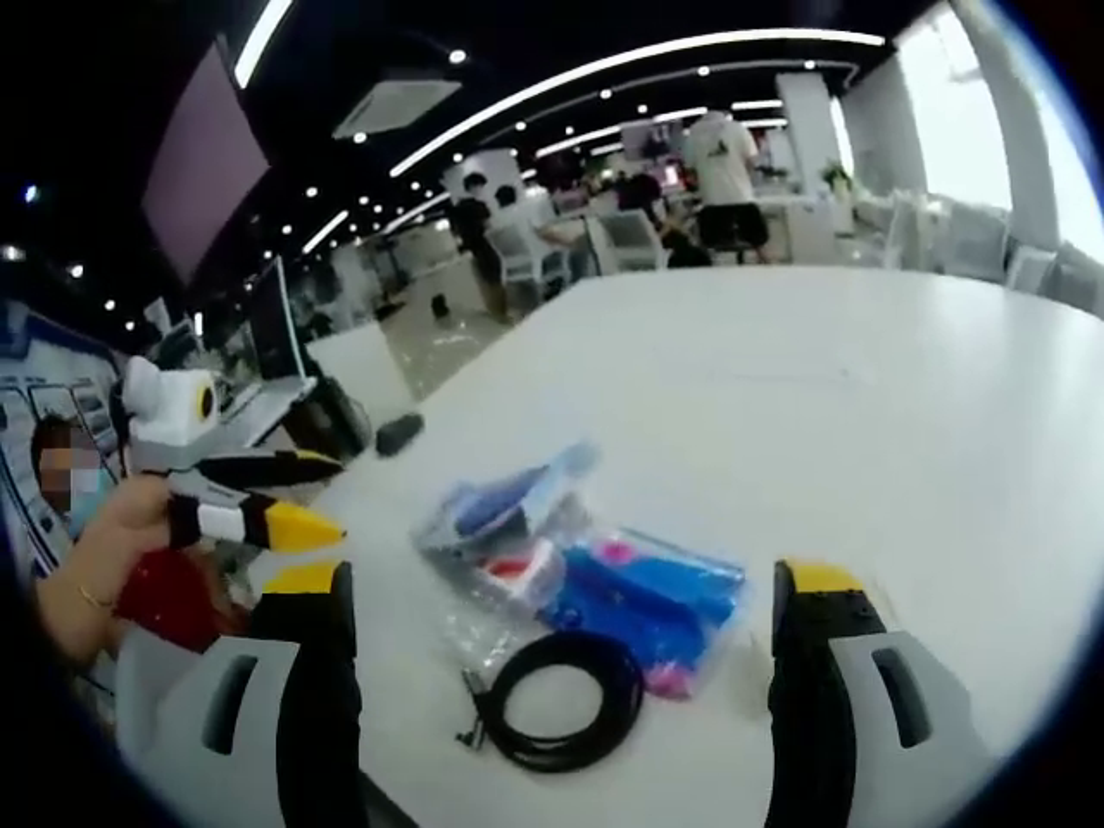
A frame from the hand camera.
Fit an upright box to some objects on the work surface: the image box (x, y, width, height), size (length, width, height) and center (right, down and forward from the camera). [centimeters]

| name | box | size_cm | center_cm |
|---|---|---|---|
| blue plastic package | [540, 530, 205, 169] | [12.4, 10.8, 4.1] | [6.4, 12.6, 22.5] |

